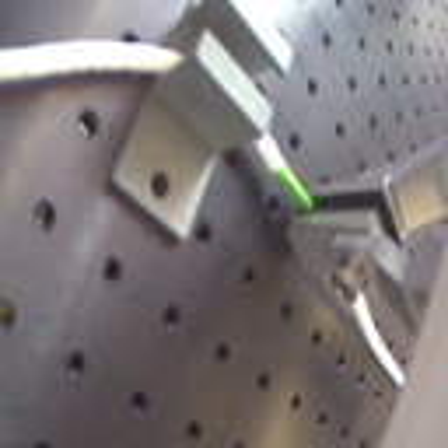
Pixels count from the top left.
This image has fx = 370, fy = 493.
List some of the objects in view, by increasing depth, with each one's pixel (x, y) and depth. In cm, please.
- white rope: [47, 61]; 9.0 cm
- gray metal clamp block: [208, 92]; 10.3 cm
- metal angle bracket: [204, 106]; 10.9 cm
- green tipped white cord: [271, 152]; 13.4 cm
- white rope: [362, 309]; 17.8 cm

